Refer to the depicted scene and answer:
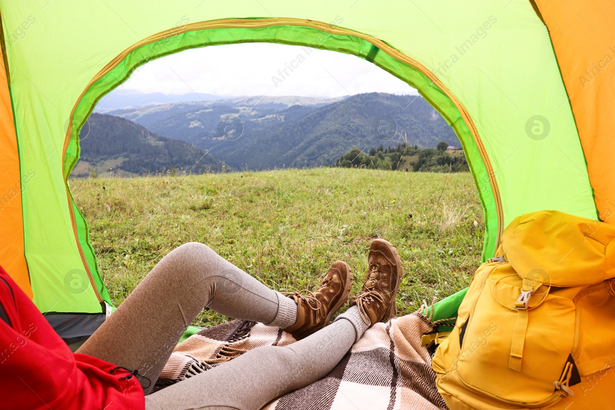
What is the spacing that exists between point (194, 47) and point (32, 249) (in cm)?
153

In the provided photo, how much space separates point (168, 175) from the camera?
597cm

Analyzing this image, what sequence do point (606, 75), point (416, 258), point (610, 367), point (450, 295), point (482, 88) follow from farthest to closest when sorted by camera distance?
point (416, 258) → point (450, 295) → point (482, 88) → point (606, 75) → point (610, 367)

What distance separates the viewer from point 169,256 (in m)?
1.25

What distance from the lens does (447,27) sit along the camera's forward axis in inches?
67.6

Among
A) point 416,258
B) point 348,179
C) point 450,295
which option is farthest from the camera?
point 348,179

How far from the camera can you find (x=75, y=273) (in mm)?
2184

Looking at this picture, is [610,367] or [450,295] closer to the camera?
[610,367]

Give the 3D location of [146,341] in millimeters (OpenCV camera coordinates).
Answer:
(-528, 447, 1168)

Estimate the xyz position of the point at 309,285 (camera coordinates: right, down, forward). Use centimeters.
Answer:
(1, 56, 246)

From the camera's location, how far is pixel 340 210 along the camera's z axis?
392 centimetres

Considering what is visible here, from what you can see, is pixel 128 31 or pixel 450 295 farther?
pixel 450 295

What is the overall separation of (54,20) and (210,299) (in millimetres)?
1604

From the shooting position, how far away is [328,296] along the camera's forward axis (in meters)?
1.93

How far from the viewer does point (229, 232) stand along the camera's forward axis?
3.46m

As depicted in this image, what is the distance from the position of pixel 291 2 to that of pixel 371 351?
174 centimetres

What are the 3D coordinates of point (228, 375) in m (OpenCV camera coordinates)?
(-0.25, 0.55, 1.14)

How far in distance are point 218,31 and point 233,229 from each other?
2.02 m

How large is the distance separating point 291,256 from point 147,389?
1726 mm

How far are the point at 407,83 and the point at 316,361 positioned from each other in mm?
1467

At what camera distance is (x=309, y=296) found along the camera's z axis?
6.14 feet

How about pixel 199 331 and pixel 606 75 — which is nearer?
pixel 606 75

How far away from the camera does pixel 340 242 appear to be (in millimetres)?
3123
